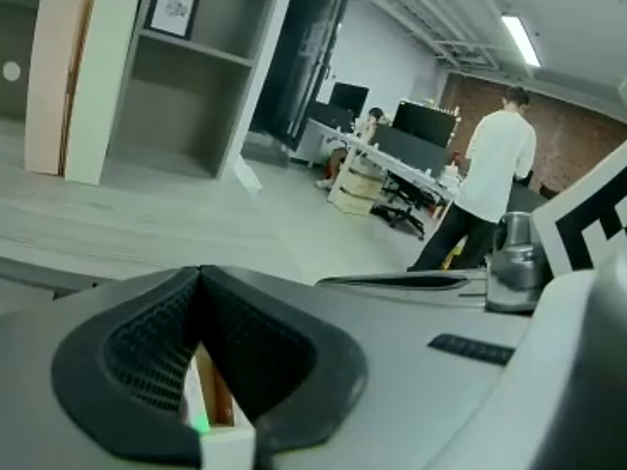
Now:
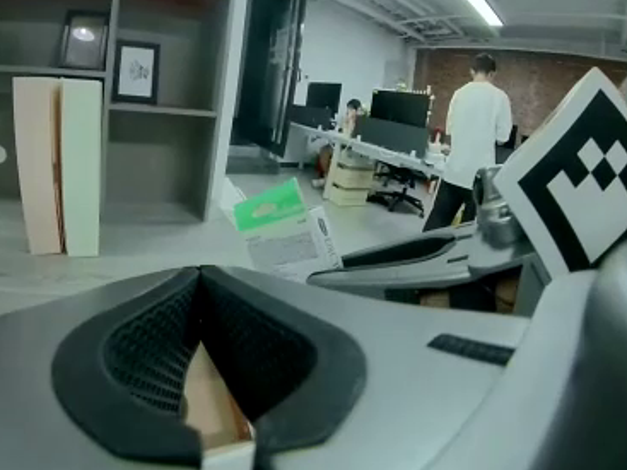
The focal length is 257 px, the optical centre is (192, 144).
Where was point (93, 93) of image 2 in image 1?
[128, 1]
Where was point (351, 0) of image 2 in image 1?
[393, 8]
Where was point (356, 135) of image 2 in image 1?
[373, 143]
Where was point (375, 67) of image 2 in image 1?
[404, 81]
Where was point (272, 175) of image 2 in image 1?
[281, 167]
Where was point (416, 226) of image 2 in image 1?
[413, 247]
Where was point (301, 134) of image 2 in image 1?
[318, 132]
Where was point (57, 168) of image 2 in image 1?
[72, 77]
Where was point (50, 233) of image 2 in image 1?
[50, 150]
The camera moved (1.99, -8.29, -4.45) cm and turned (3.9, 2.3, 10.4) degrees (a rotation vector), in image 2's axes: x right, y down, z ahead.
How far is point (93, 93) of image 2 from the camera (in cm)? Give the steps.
Same point in image 1: (128, 1)
Lens distortion: too large to triangulate
Depth by eye: about 39.1 cm
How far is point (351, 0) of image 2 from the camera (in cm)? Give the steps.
Same point in image 1: (393, 8)
Lens distortion: too large to triangulate
Depth by eye: about 330.7 cm
